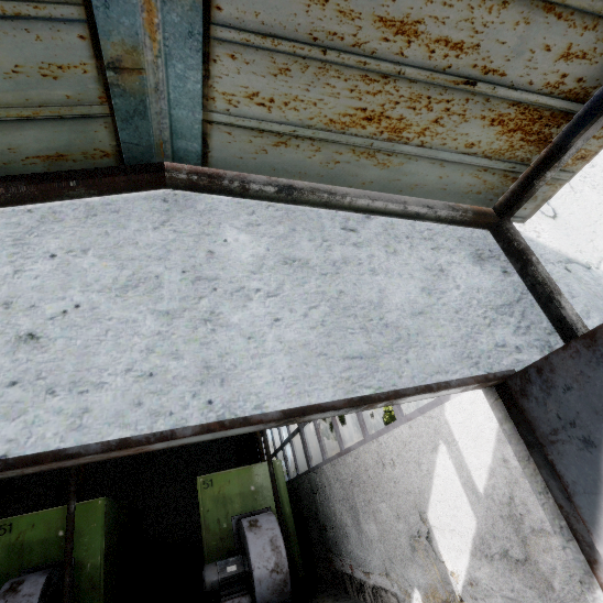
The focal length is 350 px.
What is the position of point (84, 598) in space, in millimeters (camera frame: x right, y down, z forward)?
(-4137, 5645, 6341)

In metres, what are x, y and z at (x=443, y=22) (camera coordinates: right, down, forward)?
(0.41, -0.81, 1.07)

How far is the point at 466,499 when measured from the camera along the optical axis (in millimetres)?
4154

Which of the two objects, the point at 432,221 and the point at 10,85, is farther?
the point at 432,221

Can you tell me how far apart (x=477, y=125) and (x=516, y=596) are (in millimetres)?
4541

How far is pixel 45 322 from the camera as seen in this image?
103cm

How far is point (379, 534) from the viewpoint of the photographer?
20.2ft

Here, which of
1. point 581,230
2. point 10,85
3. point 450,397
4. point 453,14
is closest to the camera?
point 10,85

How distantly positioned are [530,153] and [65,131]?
1.72 m

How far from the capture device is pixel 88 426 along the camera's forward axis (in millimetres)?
911

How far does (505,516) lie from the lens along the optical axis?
3.66 m

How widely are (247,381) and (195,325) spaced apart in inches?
10.1

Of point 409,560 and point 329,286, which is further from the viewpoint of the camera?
point 409,560

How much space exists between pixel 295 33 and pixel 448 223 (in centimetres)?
101

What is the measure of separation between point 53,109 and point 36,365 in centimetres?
78

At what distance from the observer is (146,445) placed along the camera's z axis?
926mm

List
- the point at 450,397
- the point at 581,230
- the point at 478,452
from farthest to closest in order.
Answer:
the point at 450,397, the point at 478,452, the point at 581,230

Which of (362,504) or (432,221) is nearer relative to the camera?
(432,221)

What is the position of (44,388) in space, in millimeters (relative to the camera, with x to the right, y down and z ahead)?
(-712, 243, 933)

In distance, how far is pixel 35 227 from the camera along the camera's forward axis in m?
1.20

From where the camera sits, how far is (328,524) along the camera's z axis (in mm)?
8474

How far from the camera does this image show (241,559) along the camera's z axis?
21.7ft

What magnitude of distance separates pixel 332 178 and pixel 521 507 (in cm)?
378
